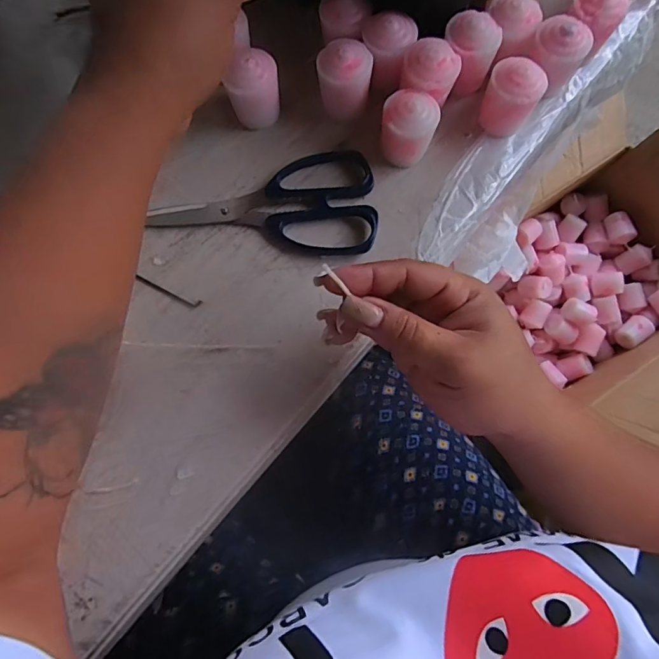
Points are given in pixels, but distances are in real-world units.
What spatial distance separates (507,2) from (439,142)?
100mm

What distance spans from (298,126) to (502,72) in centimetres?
14.8

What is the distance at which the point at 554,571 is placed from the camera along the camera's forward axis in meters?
0.203

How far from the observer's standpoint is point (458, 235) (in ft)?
1.080

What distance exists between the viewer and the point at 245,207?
1.063 ft

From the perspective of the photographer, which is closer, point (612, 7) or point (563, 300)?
point (612, 7)

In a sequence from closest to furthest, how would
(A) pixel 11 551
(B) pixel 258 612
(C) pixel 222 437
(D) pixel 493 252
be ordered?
1. (A) pixel 11 551
2. (C) pixel 222 437
3. (B) pixel 258 612
4. (D) pixel 493 252

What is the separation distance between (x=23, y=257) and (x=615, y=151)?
0.776m

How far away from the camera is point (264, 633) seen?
8.76 inches

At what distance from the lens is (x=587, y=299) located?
0.738 metres

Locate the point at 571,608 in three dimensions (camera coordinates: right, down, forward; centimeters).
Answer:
(9.8, 11.3, 18.6)

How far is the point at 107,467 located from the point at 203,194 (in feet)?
0.638

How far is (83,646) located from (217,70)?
318mm

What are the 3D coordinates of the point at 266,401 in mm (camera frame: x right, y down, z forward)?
(-41, 47, 296)

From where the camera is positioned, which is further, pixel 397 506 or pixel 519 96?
pixel 397 506

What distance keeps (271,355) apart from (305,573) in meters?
0.216

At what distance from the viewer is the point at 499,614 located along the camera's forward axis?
0.197m

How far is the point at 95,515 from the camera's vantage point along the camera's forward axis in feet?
0.907

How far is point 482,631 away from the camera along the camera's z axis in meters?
0.197

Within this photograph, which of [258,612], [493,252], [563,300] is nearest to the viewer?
[258,612]

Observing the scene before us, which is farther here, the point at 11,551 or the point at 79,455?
the point at 79,455

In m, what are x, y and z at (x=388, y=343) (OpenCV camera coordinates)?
(0.030, 0.007, 0.228)

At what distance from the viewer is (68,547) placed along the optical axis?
273 mm
